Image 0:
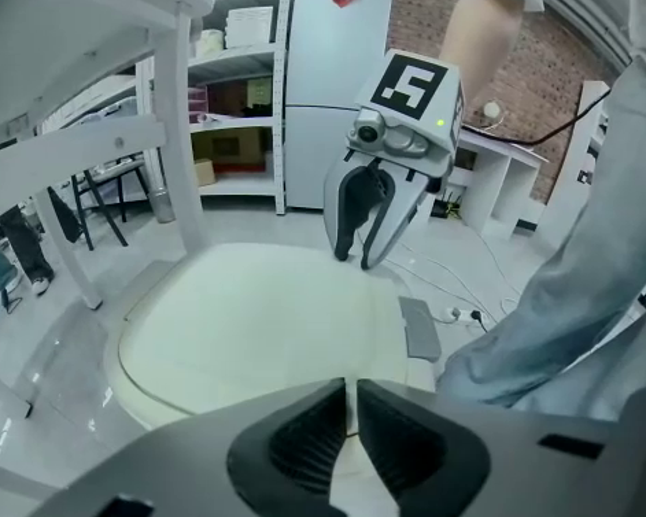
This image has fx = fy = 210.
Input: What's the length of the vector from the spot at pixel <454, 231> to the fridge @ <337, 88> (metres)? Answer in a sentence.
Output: A straight line from the spot at pixel <454, 231> to the fridge @ <337, 88> would be 1.27 metres long.
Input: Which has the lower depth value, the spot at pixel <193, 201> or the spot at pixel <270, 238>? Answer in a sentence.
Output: Looking at the spot at pixel <193, 201> and the spot at pixel <270, 238>, the camera sits closer to the spot at pixel <193, 201>.
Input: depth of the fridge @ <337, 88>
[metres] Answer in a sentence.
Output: Along the camera's viewing axis, the fridge @ <337, 88> is 1.02 metres out.
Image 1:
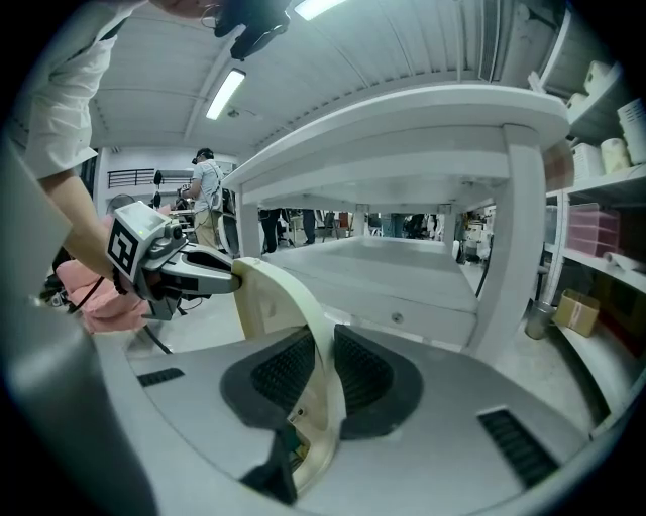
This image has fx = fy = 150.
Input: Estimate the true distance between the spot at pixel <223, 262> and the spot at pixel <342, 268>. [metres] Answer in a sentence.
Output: The distance separating the spot at pixel <223, 262> and the spot at pixel <342, 268> is roughly 0.21 metres.
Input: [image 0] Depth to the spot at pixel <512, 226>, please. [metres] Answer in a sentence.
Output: In camera coordinates, the spot at pixel <512, 226> has a depth of 1.41 metres.
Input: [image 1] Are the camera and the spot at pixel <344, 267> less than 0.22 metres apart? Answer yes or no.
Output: No
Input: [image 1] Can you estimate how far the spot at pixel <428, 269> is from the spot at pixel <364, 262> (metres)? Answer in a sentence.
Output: Taking depth into account, the spot at pixel <364, 262> and the spot at pixel <428, 269> are 0.13 metres apart.
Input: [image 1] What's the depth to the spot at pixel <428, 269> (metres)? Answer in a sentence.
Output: The distance between the lens and the spot at pixel <428, 269> is 0.27 metres.
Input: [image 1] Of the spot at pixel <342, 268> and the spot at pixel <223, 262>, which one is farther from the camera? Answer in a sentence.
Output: Between the spot at pixel <223, 262> and the spot at pixel <342, 268>, the one lying at greater depth is the spot at pixel <342, 268>.
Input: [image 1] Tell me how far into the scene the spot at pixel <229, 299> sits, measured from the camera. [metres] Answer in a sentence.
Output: From where the picture was taken, the spot at pixel <229, 299> is about 1.29 metres away.
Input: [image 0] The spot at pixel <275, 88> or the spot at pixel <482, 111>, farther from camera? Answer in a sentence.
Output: Of the spot at pixel <275, 88> and the spot at pixel <482, 111>, the one farther from the camera is the spot at pixel <482, 111>.
